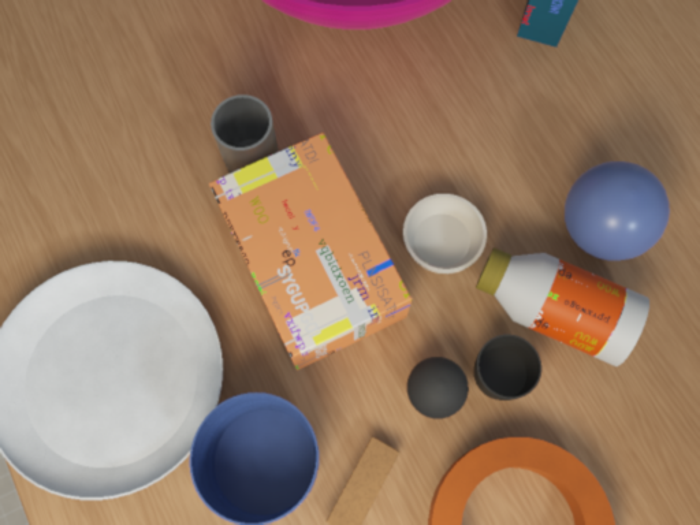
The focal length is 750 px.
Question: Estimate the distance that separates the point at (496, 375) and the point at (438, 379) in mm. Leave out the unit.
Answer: 57

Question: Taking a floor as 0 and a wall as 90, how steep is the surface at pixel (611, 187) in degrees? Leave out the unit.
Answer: 23

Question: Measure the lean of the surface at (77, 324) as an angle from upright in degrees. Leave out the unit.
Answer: 90

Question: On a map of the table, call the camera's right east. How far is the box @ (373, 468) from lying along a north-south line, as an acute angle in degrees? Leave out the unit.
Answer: 30

